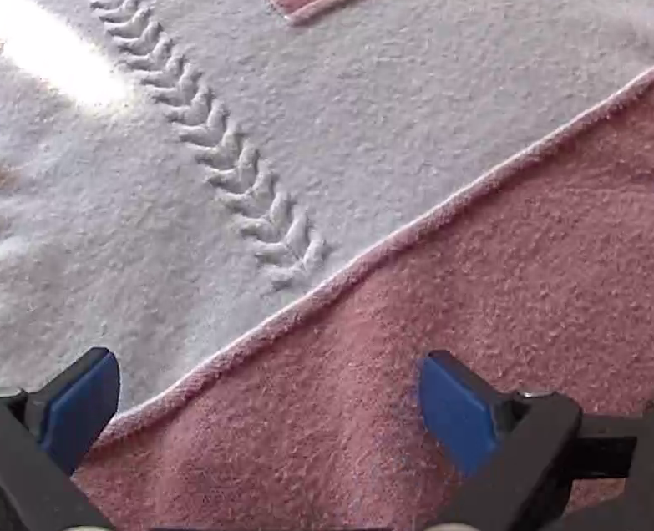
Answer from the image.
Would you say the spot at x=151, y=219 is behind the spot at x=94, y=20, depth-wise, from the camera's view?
No
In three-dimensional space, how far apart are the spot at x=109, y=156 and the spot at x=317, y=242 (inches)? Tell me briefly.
Looks like 3.1 inches.
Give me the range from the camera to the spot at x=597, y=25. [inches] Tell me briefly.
9.4 inches.
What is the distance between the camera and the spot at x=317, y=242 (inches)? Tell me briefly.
7.5 inches, roughly.
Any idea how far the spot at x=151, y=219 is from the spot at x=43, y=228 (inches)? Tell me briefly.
Somewhere around 1.5 inches.
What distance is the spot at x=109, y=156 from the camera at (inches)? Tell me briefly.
Close to 8.1 inches.
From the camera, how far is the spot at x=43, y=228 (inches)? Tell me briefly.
That's 7.5 inches.
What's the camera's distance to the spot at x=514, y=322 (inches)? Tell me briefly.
7.1 inches or so.
